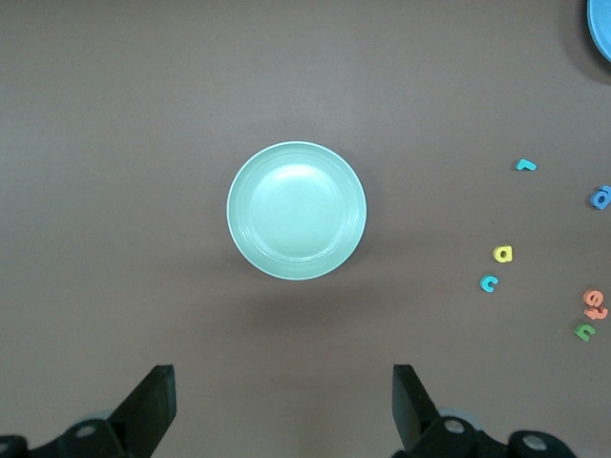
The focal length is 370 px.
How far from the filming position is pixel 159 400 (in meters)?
0.14

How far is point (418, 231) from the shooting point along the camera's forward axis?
55.6 cm

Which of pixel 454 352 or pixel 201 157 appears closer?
pixel 201 157

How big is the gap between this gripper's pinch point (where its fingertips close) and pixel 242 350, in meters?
0.45

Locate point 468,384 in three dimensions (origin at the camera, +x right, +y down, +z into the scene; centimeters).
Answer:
(26.0, 24.6, 59.8)

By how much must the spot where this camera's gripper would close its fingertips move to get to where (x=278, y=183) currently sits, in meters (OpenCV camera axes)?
(-0.033, -0.134, 0.373)

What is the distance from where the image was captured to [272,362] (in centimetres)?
58.9

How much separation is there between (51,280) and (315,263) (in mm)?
408

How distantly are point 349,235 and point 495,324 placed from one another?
0.28m

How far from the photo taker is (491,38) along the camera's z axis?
0.51 meters

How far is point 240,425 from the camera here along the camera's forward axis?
60.7 centimetres

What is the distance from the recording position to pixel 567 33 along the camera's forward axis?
513 mm

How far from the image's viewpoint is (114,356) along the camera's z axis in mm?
586

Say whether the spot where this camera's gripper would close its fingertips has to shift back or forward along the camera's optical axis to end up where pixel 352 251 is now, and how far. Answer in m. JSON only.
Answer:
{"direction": "forward", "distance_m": 0.368}

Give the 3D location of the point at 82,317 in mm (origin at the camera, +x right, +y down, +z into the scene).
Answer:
(-354, 132, 575)

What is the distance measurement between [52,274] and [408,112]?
1.929 ft

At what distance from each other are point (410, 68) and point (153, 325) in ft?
1.78

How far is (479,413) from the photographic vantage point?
607 mm

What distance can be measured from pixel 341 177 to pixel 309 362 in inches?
11.59

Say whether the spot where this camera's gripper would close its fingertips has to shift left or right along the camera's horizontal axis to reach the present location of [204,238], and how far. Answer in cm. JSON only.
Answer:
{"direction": "left", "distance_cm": 14.5}

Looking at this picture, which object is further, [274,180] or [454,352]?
[454,352]

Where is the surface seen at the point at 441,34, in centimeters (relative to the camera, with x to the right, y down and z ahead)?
(18.6, -27.7, 51.2)

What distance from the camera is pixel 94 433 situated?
0.10 metres

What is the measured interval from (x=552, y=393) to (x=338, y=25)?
66.5 cm

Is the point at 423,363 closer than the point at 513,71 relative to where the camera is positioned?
No
